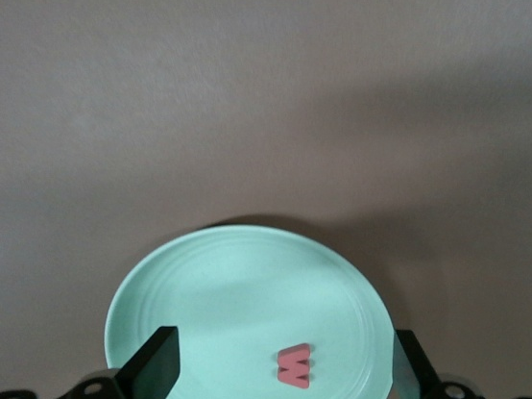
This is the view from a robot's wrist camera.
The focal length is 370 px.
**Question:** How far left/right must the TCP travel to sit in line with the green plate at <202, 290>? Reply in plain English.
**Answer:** Relative to the jaws, the side-to-side position of the green plate at <202, 290> is 0.067 m left.

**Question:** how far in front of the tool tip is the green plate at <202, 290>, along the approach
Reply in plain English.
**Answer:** Looking down the gripper's axis, the fingertips are behind the green plate at <202, 290> by 0.100 m.

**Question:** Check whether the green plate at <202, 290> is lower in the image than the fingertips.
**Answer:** No.

